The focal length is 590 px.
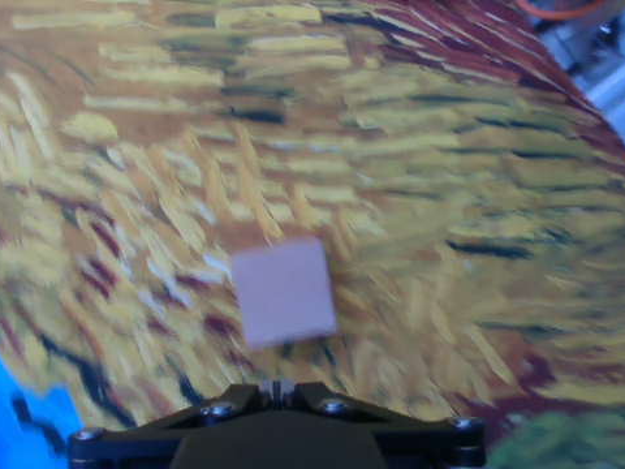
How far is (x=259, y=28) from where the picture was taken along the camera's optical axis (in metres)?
0.413

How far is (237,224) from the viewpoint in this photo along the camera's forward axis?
0.422 metres

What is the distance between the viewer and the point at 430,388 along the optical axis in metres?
0.443

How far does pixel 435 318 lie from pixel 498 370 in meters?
0.062

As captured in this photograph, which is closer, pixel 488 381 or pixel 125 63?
pixel 125 63

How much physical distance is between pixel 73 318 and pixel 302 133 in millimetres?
210

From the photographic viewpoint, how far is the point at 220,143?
41.6 cm

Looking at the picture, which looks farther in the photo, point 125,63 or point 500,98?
point 500,98

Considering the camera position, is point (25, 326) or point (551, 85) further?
point (551, 85)

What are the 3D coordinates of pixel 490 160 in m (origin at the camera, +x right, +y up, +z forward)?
(0.130, 0.054, 0.437)

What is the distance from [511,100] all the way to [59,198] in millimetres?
331

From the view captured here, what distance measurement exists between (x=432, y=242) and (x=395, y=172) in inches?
2.31

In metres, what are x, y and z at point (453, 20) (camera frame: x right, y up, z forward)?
(0.101, 0.154, 0.427)

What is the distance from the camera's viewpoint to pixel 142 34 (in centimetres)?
40.5

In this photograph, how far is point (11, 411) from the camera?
0.414 metres

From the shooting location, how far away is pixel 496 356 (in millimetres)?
446

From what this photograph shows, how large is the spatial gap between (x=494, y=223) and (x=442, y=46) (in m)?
0.134

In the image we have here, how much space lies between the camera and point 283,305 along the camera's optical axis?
37.1 cm

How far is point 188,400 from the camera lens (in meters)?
0.426

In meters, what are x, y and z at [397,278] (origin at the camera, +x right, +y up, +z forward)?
(0.063, -0.032, 0.435)

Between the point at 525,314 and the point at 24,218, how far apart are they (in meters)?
0.369
